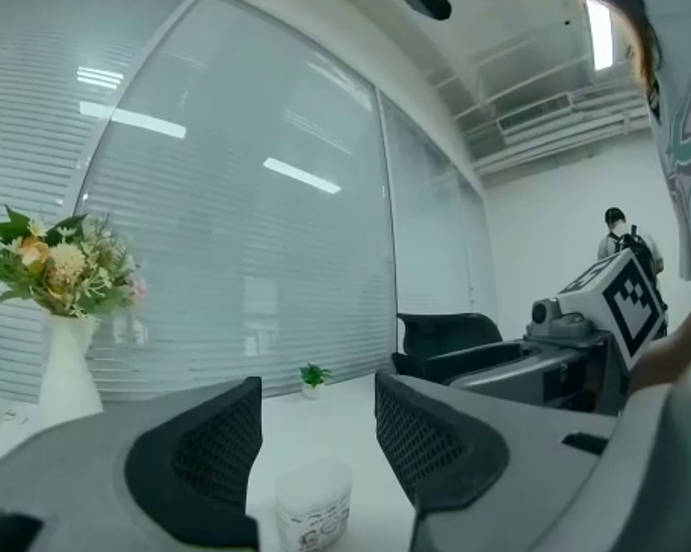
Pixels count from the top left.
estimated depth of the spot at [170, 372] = 391 mm.
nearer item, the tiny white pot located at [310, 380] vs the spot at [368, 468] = The spot at [368, 468].
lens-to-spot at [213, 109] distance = 496 mm.
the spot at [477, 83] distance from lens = 1902 mm.
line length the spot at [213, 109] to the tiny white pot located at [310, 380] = 803 mm.
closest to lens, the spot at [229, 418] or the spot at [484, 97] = The spot at [229, 418].
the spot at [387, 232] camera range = 997 mm.
